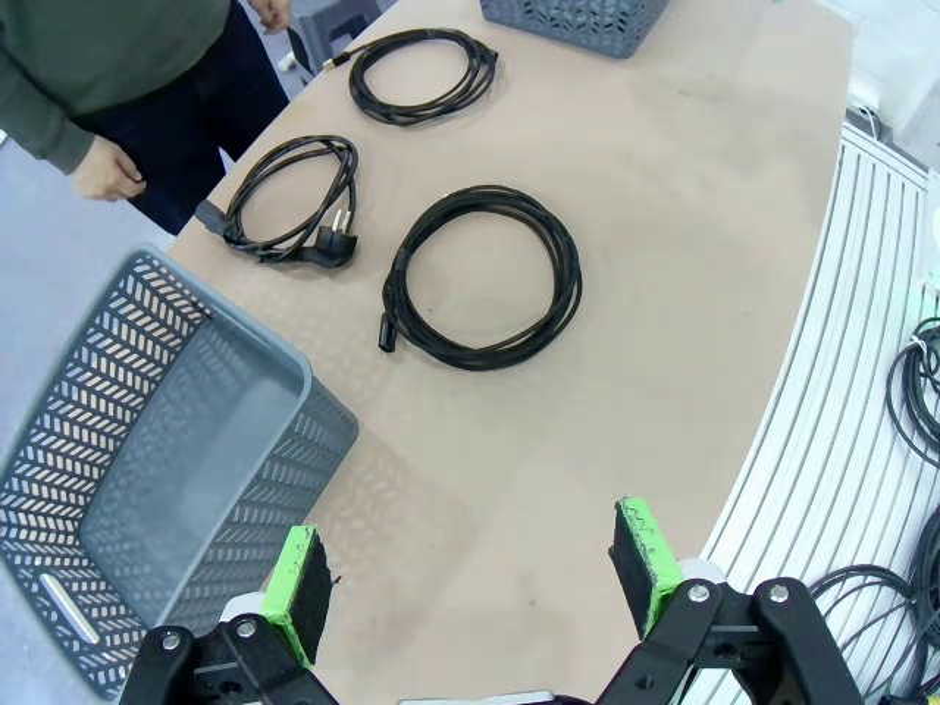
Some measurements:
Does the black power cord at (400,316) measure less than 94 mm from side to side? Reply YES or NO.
NO
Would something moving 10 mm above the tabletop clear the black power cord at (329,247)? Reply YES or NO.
NO
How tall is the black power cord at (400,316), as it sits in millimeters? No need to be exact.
18 mm
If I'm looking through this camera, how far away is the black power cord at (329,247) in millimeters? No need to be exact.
443 mm
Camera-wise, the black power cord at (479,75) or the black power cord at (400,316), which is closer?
the black power cord at (400,316)
